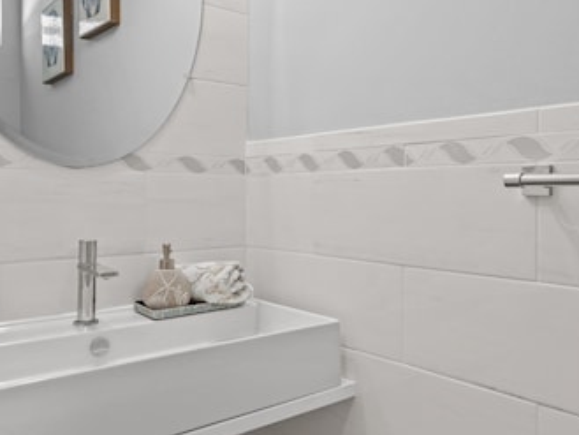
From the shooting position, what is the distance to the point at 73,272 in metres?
1.41

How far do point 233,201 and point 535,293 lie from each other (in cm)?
93

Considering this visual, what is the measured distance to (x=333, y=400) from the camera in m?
1.28

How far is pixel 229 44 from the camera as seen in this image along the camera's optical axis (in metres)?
1.63

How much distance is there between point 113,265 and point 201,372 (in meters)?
0.47

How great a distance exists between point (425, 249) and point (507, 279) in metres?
0.19

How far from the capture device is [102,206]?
4.74 ft

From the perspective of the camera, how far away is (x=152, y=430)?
1.07 m

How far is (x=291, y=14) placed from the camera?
4.90 feet

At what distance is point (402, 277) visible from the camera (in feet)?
3.87

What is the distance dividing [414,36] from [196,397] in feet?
2.69

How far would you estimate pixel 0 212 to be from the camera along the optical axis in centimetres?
132

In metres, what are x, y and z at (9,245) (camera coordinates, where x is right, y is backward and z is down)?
(-0.59, -1.33, 0.06)

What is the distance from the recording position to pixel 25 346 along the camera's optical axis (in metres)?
1.23

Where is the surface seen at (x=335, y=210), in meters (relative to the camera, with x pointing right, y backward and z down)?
(0.11, -1.35, -0.02)

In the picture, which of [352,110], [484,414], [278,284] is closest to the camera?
[484,414]

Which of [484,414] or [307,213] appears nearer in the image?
[484,414]

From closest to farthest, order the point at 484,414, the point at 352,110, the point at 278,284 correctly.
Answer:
1. the point at 484,414
2. the point at 352,110
3. the point at 278,284

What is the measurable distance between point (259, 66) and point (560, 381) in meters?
1.11

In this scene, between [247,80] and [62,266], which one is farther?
[247,80]

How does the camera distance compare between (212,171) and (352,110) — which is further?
(212,171)

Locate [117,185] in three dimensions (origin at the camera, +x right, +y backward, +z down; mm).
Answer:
(-405, -1462, -76)

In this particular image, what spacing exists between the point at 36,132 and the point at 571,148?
1112mm
